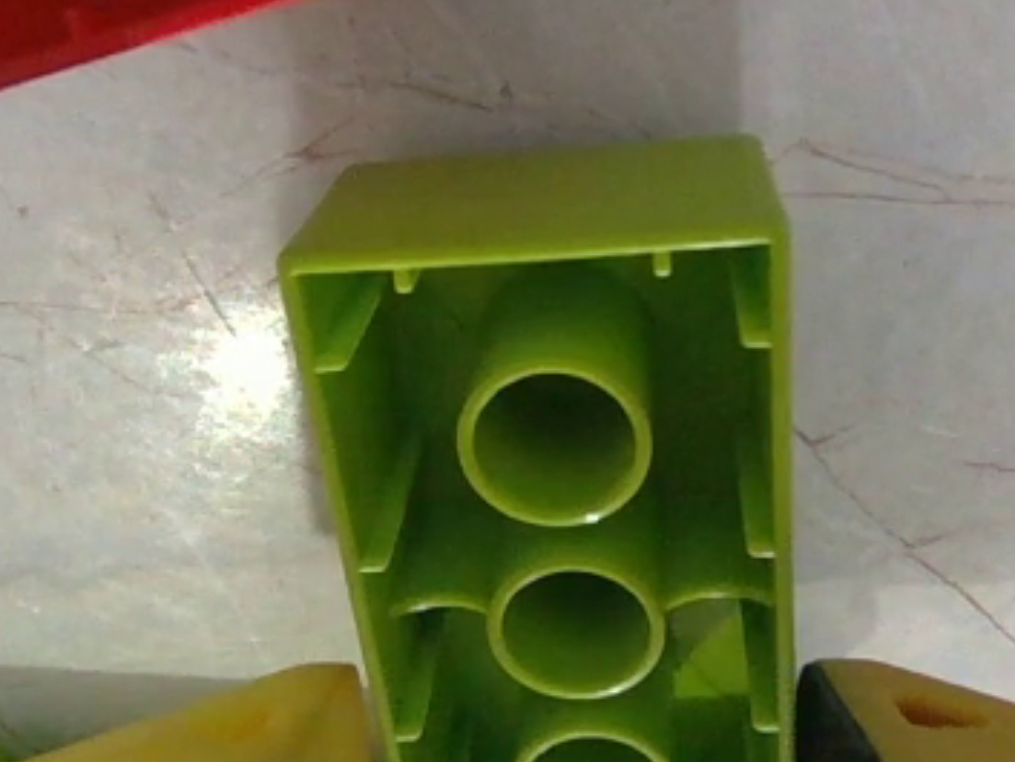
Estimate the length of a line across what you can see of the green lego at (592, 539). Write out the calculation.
Physical size: about 3.1 cm
Edges: (344, 543), (787, 536)
Size in pixels = sqrt((787 - 344)^2 + (543 - 536)^2) = 443 px
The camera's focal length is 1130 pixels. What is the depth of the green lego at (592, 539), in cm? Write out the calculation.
Distance = focal length * physical size / size in pixels = 1130 * 3.1 / 443 = 7.9 cm
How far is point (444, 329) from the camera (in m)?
0.089
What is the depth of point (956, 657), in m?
0.109
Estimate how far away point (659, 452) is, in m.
0.091
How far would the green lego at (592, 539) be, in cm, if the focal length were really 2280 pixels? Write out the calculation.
Distance = focal length * physical size / size in pixels = 2280 * 3.1 / 443 = 16.0 cm
